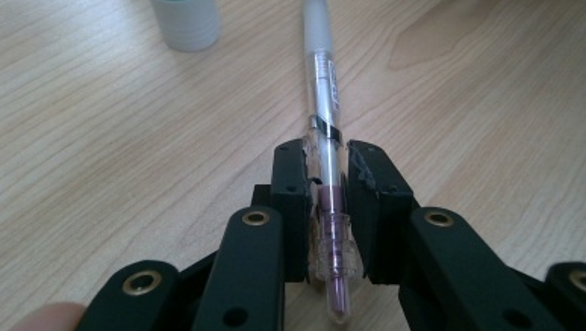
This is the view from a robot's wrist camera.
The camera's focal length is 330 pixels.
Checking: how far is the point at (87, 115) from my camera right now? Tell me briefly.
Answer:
It's about 12.3 centimeters away.
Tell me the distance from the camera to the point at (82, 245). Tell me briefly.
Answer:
I'd estimate 10.2 centimeters.
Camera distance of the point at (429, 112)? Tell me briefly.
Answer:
Close to 13.2 centimeters.
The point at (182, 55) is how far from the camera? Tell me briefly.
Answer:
It's about 13.9 centimeters away.
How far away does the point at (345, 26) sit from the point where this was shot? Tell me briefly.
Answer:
The camera is 15.2 centimeters from the point at (345, 26).
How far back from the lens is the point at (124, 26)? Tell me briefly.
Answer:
It's about 14.6 centimeters away.
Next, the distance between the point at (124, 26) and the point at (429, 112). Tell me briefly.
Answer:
Looks like 13.7 centimeters.
